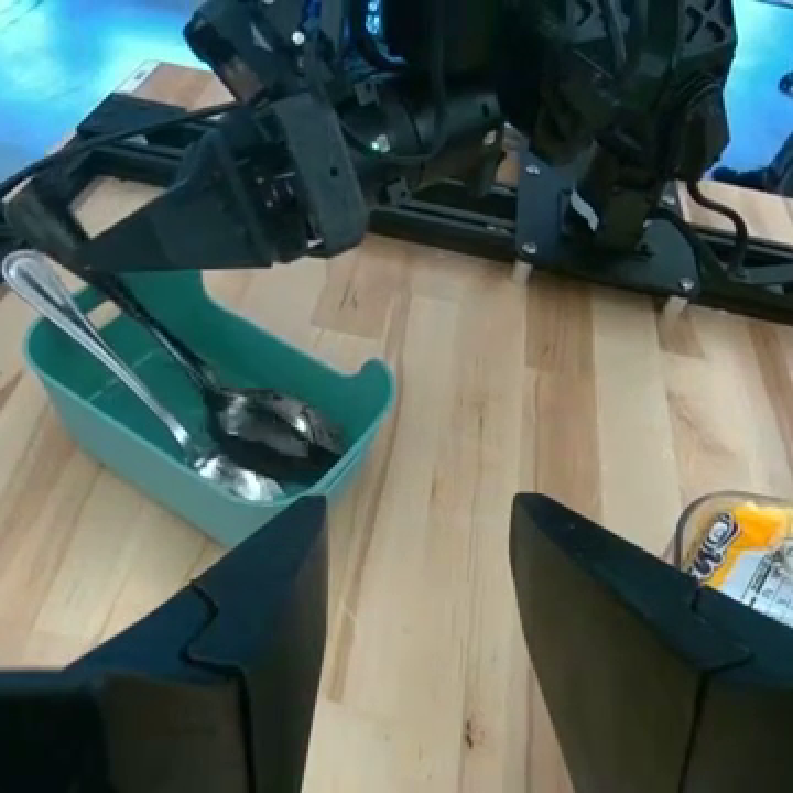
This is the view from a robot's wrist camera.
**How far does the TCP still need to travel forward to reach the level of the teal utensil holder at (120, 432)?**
0.174 metres

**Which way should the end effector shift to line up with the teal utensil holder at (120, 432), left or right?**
left

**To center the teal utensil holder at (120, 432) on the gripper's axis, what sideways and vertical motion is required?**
0.112 metres to the left, 0.056 metres down

